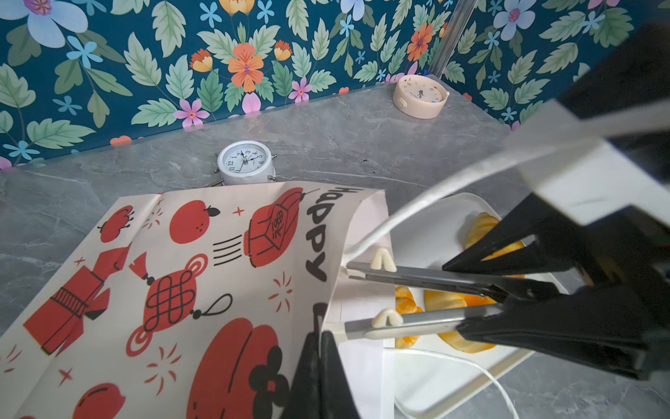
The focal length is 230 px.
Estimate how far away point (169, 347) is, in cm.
14.9
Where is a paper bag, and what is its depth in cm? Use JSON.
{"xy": [166, 326], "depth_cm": 16.0}
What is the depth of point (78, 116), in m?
0.38
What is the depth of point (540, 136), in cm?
7.7
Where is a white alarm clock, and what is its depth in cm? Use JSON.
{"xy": [245, 164], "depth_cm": 36.2}
